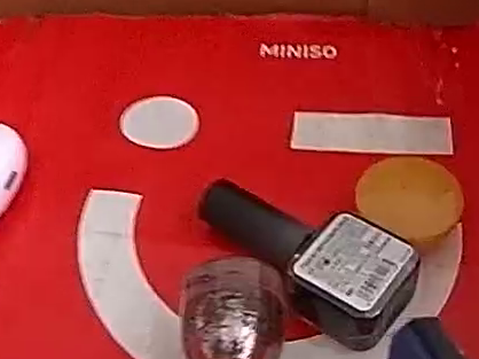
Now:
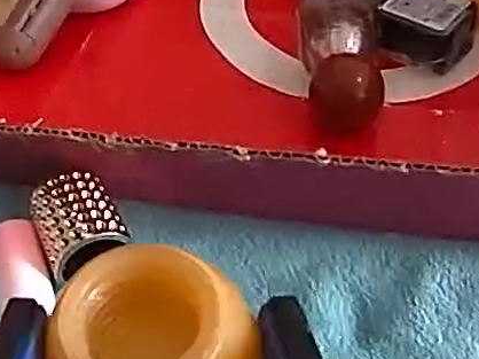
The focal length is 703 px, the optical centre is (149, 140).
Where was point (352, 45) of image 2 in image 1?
[244, 346]
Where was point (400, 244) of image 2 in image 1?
out of view
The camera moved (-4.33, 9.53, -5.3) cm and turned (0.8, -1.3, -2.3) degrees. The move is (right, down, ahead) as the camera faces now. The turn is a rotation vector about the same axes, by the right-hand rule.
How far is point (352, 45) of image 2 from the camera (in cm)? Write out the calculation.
In image 1: (244, 346)
Lens distortion: too large to triangulate
Depth ≈ 23.9 cm
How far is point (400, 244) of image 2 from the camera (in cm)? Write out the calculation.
In image 1: out of view, so can't triangulate
Depth ≈ 20.4 cm
